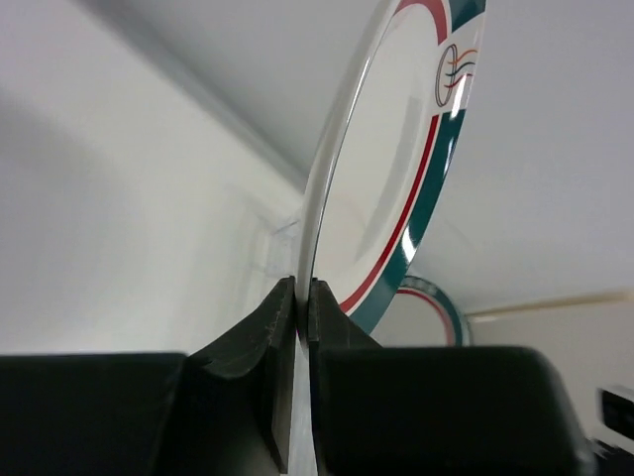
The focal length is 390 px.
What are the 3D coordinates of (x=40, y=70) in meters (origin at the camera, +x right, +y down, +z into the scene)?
(-0.256, -0.153, 0.351)

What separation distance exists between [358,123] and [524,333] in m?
1.15

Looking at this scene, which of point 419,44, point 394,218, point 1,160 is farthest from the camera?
point 1,160

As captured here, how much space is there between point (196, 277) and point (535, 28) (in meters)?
0.49

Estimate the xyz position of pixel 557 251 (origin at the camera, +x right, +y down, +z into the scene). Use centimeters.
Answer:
(53.0, 2.9, 86.2)

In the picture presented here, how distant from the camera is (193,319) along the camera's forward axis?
42.1cm

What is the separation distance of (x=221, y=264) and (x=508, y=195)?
543 mm

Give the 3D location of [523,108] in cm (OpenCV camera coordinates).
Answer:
(28.9, -18.5, 54.9)

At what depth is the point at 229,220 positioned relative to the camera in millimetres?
499

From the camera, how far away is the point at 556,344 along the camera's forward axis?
104.8cm

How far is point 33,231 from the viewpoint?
0.32 m

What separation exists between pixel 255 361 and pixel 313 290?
0.06 meters

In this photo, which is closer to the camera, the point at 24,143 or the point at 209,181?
the point at 24,143

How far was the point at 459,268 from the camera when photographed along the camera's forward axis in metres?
0.97

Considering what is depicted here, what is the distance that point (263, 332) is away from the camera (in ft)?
0.30

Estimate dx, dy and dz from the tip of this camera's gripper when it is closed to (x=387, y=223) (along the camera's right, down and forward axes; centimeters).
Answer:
(4.3, -2.7, 6.4)

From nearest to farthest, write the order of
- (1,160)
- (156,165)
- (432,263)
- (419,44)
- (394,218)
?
(419,44), (394,218), (1,160), (156,165), (432,263)

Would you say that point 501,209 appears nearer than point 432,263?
Yes

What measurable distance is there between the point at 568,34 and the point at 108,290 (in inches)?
22.60

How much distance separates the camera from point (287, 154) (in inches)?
25.35

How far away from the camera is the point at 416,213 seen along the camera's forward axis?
0.23 m

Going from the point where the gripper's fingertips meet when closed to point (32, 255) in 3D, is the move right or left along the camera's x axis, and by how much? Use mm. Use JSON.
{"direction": "left", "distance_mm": 228}

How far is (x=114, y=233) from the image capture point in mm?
370

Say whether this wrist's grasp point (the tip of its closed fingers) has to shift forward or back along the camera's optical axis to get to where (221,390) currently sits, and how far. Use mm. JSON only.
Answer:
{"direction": "back", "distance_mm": 105}

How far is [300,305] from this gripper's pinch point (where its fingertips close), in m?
0.02

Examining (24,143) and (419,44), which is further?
(24,143)

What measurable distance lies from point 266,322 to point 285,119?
550mm
